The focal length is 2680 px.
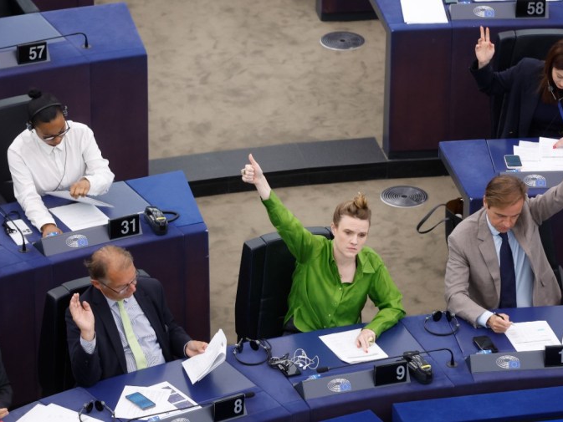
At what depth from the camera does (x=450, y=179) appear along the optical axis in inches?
618

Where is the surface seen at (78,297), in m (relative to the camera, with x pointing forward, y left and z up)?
(9.93, 0.76, -0.32)

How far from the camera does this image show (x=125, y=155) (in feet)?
47.0

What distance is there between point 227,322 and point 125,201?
4.92 ft

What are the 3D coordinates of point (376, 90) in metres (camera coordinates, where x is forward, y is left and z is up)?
(17.29, -0.61, 0.78)

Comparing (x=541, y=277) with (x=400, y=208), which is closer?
(x=541, y=277)

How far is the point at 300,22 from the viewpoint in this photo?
18925 millimetres

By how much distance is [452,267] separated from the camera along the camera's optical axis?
11.0 metres

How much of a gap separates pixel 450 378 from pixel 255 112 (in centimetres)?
698

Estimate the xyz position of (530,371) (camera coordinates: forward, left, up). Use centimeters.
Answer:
(1012, -94, -61)

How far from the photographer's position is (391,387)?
990 centimetres

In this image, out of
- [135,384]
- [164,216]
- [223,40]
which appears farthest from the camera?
[223,40]

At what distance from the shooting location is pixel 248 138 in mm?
16280

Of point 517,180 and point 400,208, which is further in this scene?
point 400,208

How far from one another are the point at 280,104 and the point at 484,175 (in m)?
4.57

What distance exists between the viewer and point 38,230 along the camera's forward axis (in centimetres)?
1150

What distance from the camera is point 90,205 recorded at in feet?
39.0

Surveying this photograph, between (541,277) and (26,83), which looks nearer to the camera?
(541,277)

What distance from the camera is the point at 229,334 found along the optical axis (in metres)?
13.1

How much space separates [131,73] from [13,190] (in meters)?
1.84

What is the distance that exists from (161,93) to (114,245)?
19.5 ft

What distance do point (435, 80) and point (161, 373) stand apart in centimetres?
538

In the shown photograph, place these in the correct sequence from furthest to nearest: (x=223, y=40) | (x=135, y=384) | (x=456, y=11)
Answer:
(x=223, y=40), (x=456, y=11), (x=135, y=384)
